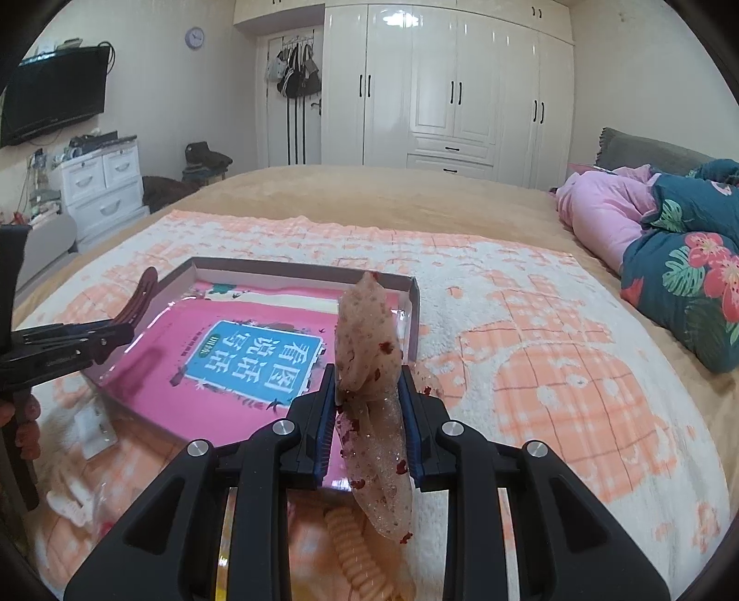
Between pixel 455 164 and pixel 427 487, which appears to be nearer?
pixel 427 487

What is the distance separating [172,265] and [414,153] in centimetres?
238.5

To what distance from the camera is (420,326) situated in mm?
286

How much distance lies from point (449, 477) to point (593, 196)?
31.52 inches

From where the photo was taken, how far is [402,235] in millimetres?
513

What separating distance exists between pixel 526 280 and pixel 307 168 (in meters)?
1.327

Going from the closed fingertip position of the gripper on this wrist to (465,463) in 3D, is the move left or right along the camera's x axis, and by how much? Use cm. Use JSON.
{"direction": "right", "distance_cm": 2.3}

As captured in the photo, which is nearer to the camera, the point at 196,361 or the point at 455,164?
the point at 196,361

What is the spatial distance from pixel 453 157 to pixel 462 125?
1.080 ft

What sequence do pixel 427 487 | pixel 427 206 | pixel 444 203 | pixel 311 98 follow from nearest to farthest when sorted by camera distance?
pixel 427 487 < pixel 427 206 < pixel 444 203 < pixel 311 98

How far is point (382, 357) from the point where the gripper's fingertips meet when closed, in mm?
22

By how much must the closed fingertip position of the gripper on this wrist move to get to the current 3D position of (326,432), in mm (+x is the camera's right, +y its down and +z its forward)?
(-13, 3, -50)

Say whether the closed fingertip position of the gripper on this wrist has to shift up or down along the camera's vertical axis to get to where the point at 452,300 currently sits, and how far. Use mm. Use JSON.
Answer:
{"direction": "up", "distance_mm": 40}

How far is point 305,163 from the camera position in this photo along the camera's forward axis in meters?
2.908

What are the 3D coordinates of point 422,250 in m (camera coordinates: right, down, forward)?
(0.091, -0.086, 0.451)

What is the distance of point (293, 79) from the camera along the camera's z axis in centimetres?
229.2

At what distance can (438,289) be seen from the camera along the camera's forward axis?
34.9 centimetres

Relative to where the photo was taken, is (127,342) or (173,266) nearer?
(127,342)

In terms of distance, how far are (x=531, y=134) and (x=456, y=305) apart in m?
2.633

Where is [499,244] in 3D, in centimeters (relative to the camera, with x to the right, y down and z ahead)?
(26.8, -11.9, 51.8)

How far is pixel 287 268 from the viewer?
32.5 centimetres

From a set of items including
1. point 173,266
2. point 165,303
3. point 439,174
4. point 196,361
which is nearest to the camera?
point 196,361

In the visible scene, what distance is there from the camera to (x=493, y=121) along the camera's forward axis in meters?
1.955

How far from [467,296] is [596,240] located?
0.493 meters

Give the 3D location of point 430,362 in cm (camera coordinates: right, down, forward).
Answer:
(5.7, 5.2, 24.6)

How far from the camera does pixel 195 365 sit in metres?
0.227

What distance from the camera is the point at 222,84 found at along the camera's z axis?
1.909 meters
